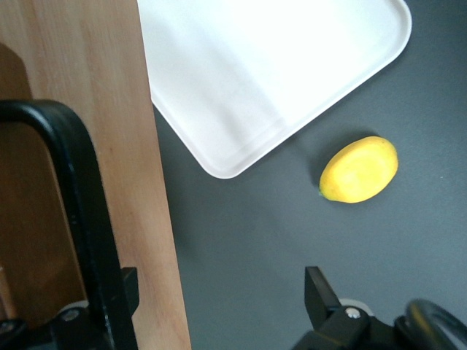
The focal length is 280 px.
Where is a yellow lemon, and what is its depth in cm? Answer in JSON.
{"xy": [359, 170], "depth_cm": 27.6}
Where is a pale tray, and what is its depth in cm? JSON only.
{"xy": [276, 65], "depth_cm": 30.7}
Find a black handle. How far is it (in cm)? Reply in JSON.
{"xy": [74, 219], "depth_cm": 8.3}
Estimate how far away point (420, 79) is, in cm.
27.5
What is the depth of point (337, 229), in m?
0.342
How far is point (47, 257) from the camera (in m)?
0.116
